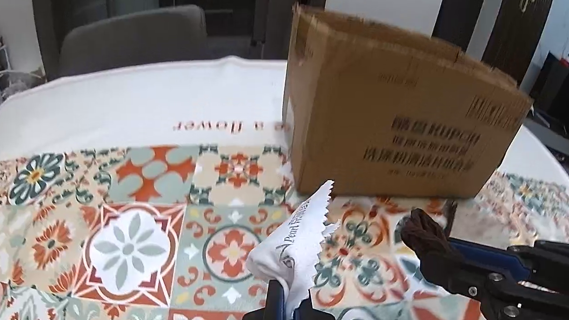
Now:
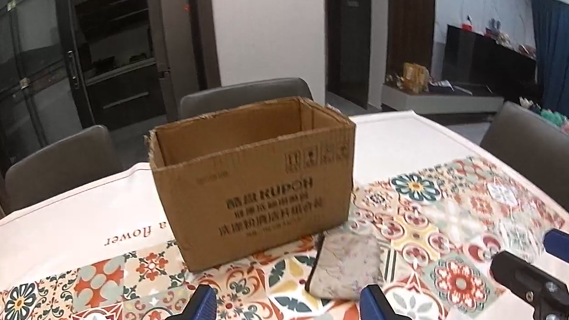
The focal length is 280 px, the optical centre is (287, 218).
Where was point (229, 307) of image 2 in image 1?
[343, 254]
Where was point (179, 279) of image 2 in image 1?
[277, 197]
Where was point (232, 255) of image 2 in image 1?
[355, 188]
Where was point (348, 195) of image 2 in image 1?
[491, 172]
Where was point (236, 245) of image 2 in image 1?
[367, 178]
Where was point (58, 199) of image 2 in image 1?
[120, 73]
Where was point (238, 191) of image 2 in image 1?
[413, 112]
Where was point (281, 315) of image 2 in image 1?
[406, 284]
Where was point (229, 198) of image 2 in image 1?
[400, 116]
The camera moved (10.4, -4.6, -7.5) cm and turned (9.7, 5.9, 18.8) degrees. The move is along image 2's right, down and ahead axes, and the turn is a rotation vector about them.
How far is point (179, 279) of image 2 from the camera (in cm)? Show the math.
Match in image 1: (277, 197)
Lens distortion: too large to triangulate
Estimated depth ≈ 33.4 cm
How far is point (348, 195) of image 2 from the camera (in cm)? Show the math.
Match in image 1: (491, 172)
Lens distortion: too large to triangulate
Estimated depth ≈ 36.4 cm
